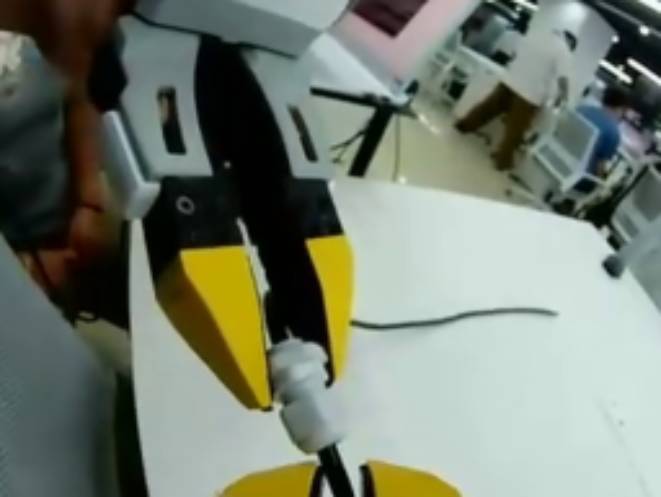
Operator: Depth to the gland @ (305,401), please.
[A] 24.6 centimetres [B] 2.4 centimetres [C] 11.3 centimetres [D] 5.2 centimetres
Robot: [C]
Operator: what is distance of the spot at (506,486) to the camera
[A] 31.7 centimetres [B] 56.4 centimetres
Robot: [A]
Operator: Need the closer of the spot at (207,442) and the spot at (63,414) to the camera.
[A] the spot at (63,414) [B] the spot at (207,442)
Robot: [A]
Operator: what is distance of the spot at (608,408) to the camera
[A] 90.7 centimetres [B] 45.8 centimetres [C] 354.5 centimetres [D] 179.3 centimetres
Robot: [B]
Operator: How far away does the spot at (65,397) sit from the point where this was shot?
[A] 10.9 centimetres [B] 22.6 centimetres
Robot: [B]
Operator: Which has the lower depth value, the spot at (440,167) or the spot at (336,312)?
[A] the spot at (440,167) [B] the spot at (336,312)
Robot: [B]
